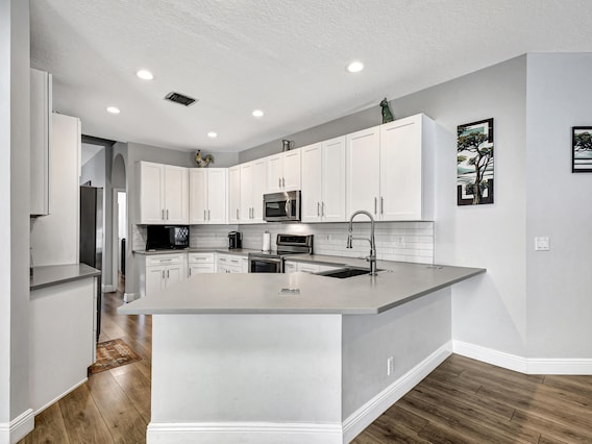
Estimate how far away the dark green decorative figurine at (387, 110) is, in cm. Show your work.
Edges: (384, 97), (388, 122)
True span ≈ 27.1 cm
Span in pixels = √((388 - 384)² + (122 - 97)²) = 25 px
Focal length ≈ 320 px
Depth = focal length · true span / span in pixels = 320 · 27.1 / 25 = 346.9 cm
